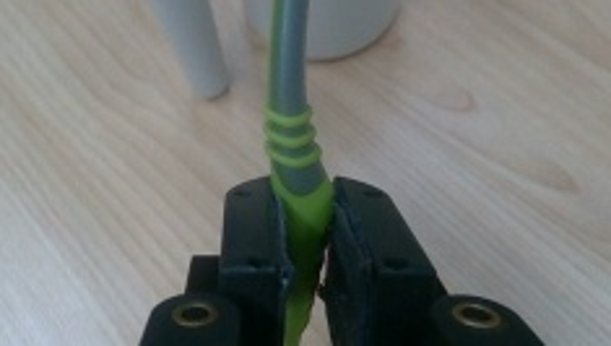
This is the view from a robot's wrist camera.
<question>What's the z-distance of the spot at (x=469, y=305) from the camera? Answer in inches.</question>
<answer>3 inches</answer>
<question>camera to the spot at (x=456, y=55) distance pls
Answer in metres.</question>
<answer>0.25 metres</answer>
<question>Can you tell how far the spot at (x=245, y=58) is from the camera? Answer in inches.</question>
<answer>10 inches</answer>
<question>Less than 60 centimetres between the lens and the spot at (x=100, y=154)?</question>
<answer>yes</answer>
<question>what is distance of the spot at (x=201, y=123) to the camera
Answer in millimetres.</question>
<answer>243 millimetres</answer>
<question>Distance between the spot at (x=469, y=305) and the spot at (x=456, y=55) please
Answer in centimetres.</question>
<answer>19 centimetres</answer>
